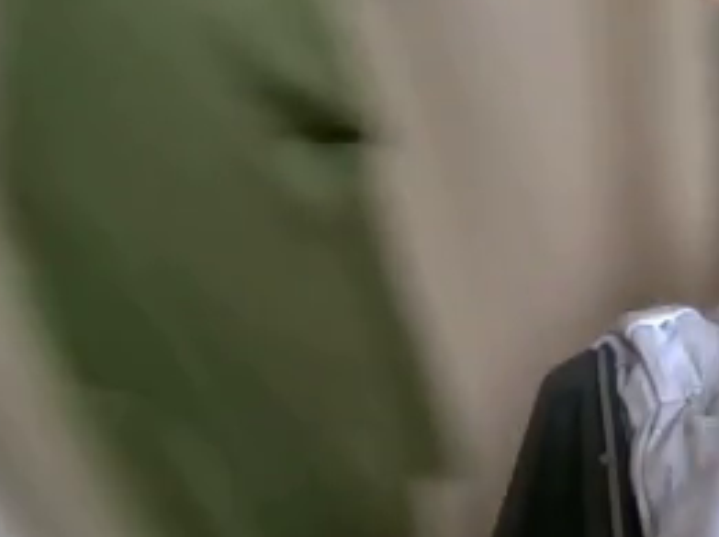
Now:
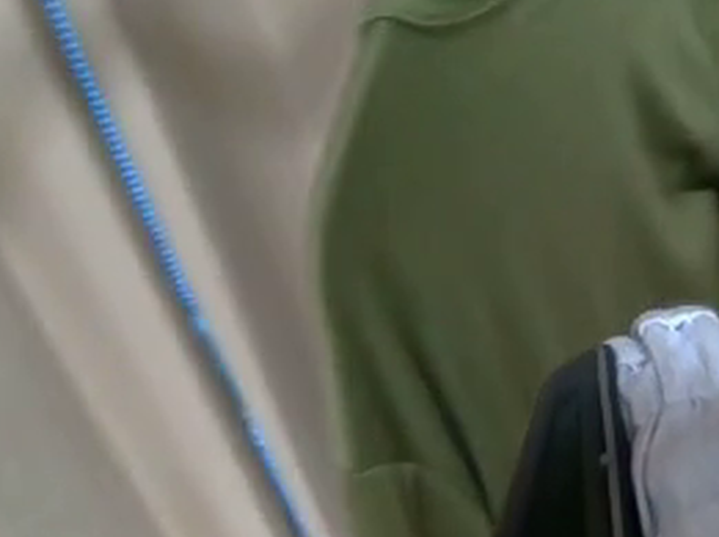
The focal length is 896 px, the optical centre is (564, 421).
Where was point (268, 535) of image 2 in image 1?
out of view
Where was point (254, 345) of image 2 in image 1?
out of view
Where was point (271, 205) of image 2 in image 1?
out of view
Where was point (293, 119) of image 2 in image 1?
out of view
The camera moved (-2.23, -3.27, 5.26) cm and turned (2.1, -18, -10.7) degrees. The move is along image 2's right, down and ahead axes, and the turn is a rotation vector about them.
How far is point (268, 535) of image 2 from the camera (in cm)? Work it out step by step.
Match in image 1: out of view, so can't triangulate
Depth by eye ≈ 76.1 cm
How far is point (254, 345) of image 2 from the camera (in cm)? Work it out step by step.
Match in image 1: out of view, so can't triangulate
Depth by eye ≈ 66.0 cm
